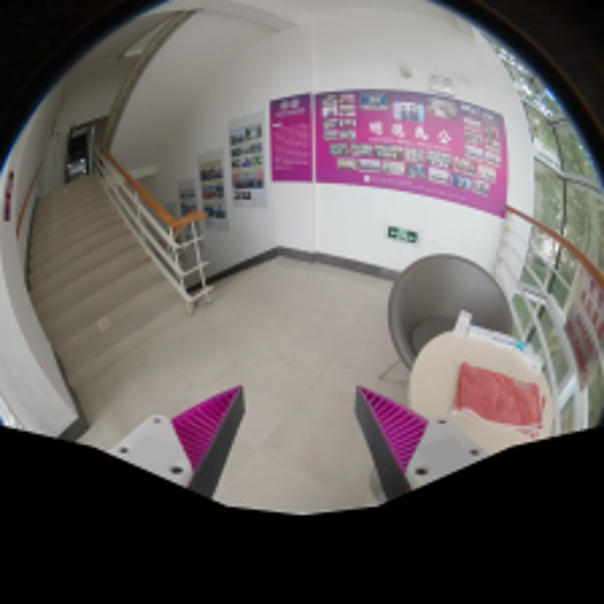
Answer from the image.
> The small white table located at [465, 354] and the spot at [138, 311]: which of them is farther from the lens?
The spot at [138, 311] is farther.
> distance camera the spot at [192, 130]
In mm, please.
Around 2990 mm.
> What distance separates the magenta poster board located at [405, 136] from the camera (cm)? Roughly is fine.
Depth: 174 cm.
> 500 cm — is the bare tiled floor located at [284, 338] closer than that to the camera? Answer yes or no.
yes
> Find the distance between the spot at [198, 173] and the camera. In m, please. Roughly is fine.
Its depth is about 3.43 m.
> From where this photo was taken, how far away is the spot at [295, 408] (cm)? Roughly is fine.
The camera is 131 cm from the spot at [295, 408].
